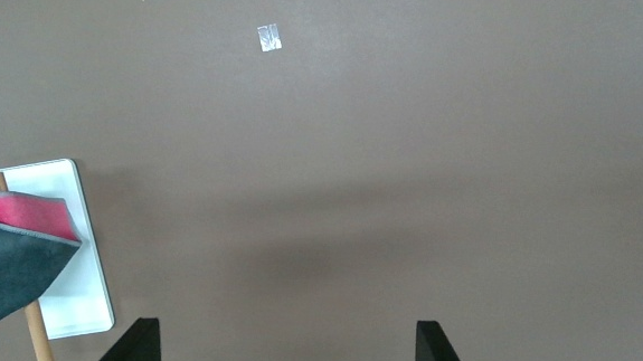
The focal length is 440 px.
The fabric located at column 9, row 260 lies ahead of the gripper tips, along the gripper axis, by 289 millimetres.
Relative to the gripper, the fabric located at column 9, row 260 is on the left.
